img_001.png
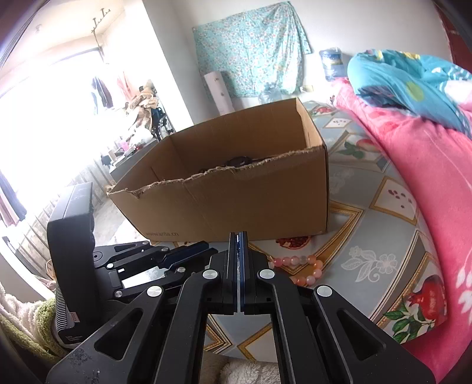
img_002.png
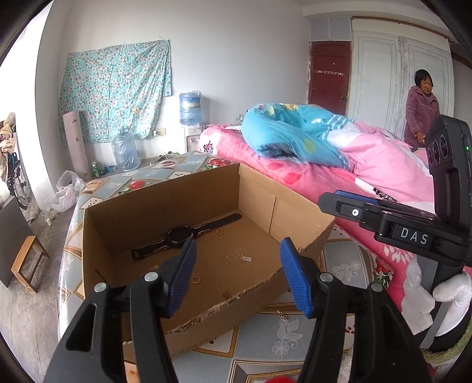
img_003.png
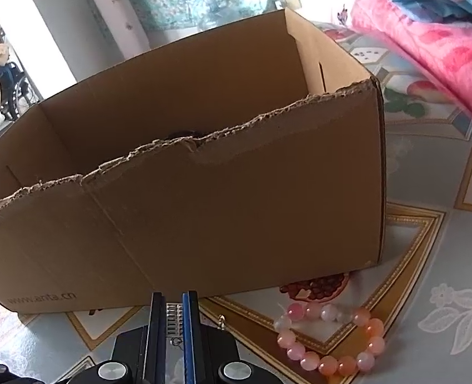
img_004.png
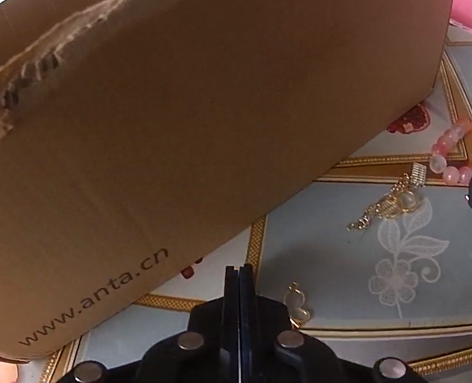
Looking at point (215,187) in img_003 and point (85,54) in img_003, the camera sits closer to point (215,187) in img_003.
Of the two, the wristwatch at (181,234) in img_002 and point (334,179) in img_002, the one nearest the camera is the wristwatch at (181,234) in img_002.
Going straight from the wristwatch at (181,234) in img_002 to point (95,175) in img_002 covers 73.4in.
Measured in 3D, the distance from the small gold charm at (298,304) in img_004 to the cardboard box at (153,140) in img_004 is 3.3in.
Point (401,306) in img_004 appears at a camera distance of 4.4in.
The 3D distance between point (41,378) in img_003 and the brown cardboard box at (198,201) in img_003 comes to 6.6in.
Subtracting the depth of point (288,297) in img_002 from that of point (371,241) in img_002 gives 2.5in.
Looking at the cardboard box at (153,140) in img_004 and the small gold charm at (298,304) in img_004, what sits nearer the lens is the cardboard box.
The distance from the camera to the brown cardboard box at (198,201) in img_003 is 6.0in.
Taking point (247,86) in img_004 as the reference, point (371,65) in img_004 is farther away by 1.3in.
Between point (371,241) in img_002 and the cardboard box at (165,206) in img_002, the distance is 16.1in.
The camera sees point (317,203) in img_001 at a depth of 6.4in.
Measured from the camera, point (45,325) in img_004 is 4.0in away.
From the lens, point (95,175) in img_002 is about 58.7in away.
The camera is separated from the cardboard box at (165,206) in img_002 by 11.5in.
